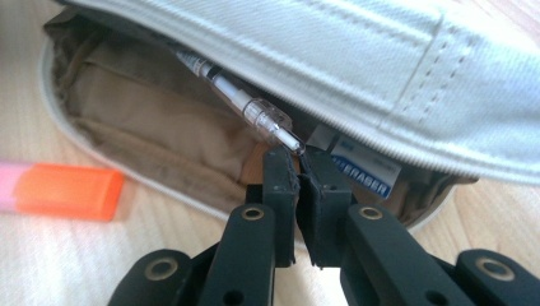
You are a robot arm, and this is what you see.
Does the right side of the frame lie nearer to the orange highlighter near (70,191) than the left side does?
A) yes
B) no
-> B
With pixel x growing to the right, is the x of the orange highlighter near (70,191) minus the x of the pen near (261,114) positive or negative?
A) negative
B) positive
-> A
